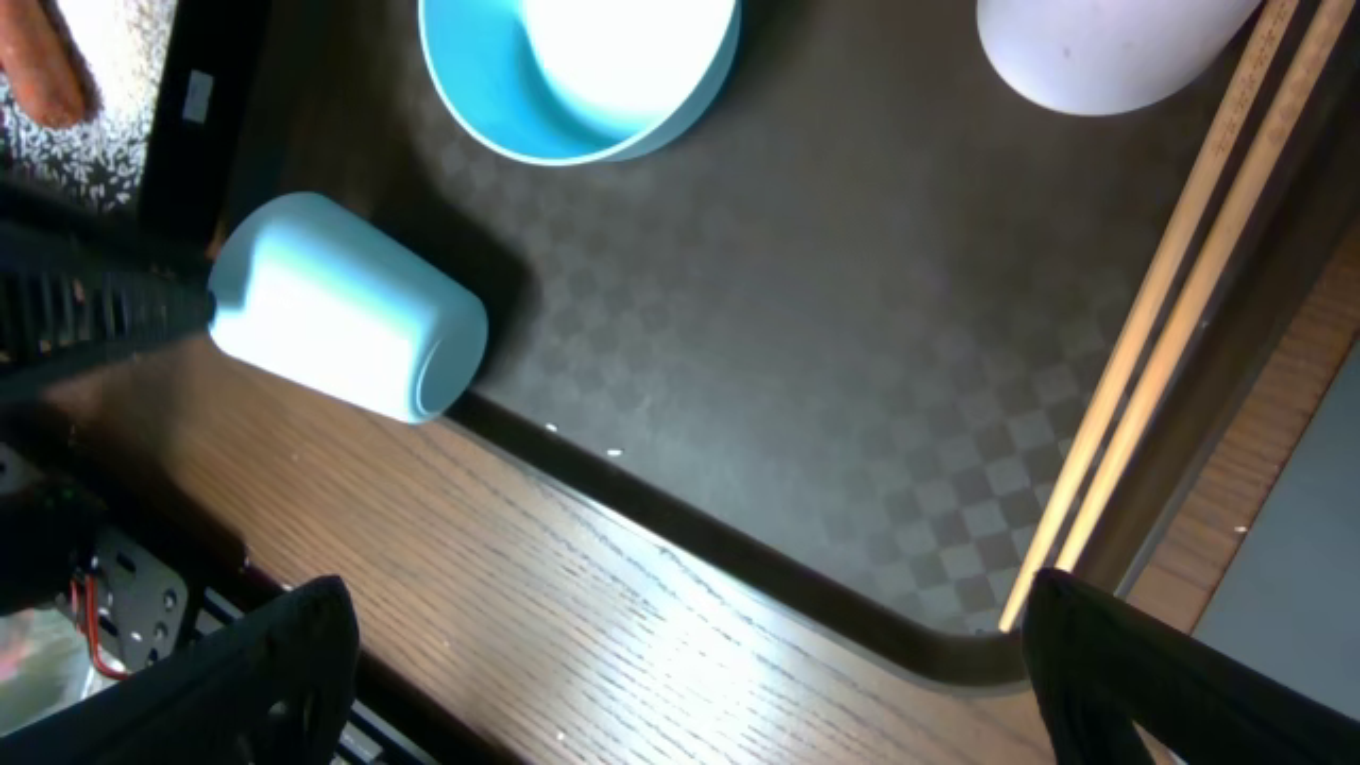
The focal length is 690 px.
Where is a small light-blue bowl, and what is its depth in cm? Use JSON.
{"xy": [579, 81], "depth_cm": 27.7}
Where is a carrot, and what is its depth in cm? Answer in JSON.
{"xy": [35, 62], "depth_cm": 35.4}
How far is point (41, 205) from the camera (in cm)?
23.9
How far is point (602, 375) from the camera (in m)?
0.286
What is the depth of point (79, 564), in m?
0.358
